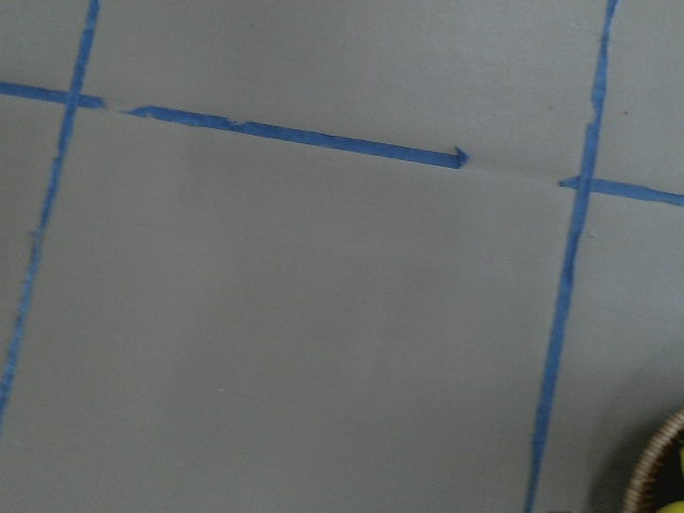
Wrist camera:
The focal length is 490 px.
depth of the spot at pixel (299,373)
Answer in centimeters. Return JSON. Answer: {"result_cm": 36.4}
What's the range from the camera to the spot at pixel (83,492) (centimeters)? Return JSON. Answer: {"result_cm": 36.6}
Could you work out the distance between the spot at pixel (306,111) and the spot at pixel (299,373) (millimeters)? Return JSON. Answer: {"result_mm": 197}
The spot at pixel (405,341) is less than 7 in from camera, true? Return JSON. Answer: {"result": false}
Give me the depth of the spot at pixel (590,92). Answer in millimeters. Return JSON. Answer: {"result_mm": 367}
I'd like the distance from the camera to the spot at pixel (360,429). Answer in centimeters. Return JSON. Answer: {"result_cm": 36.0}
